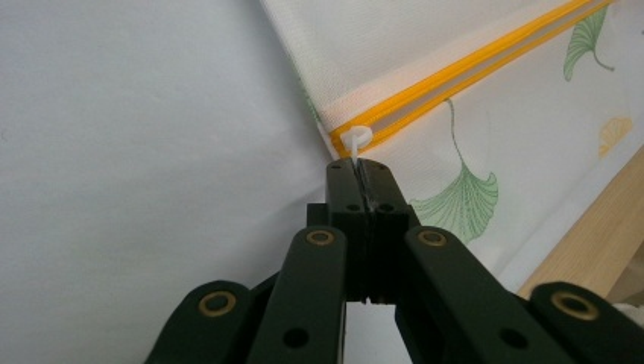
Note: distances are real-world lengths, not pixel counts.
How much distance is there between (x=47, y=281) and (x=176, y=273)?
0.120ft

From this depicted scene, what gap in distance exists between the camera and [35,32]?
10.4cm

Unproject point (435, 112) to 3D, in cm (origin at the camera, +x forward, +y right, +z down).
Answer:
(16.7, 5.7, -3.5)

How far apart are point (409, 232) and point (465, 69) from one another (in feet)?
0.441

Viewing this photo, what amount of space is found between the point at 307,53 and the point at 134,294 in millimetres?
111

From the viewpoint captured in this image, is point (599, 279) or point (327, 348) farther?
point (599, 279)

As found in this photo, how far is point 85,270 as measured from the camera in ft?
0.344

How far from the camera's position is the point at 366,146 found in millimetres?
136

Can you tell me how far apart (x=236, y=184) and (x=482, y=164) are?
5.22 inches

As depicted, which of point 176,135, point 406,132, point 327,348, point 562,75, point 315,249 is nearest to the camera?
point 327,348

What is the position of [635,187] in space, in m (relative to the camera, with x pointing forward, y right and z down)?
(0.256, 0.245, 0.004)

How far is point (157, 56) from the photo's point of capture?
0.117 meters

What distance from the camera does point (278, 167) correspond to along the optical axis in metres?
0.132

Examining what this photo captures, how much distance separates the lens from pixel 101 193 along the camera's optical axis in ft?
0.354

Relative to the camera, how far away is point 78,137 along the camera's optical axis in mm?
106

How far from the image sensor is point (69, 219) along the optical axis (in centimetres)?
10.4

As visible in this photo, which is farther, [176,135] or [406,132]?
[406,132]

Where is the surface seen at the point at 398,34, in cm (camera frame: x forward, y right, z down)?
(15.6, 3.6, -7.1)

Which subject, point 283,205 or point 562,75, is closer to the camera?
point 283,205

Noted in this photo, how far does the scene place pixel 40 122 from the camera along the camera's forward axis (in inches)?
4.04

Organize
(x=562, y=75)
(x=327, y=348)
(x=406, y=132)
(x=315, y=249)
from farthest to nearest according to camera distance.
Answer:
(x=562, y=75), (x=406, y=132), (x=315, y=249), (x=327, y=348)

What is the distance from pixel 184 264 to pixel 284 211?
4.1 cm

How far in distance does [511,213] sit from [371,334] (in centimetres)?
10.6
